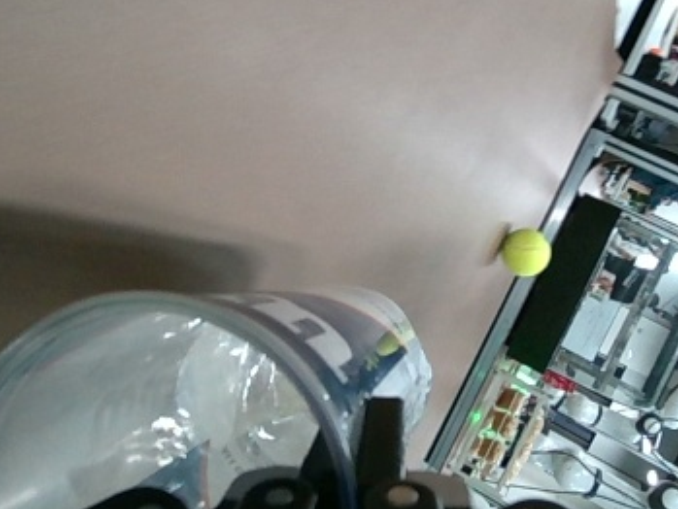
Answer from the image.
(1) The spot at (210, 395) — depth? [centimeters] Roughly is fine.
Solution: 23 cm
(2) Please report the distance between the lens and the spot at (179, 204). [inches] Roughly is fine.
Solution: 10 in
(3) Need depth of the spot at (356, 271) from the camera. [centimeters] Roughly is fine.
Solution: 47 cm
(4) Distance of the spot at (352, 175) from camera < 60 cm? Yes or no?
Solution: yes
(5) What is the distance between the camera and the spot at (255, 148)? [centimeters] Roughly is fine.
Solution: 28 cm
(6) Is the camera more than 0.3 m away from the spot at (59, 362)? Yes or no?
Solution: no
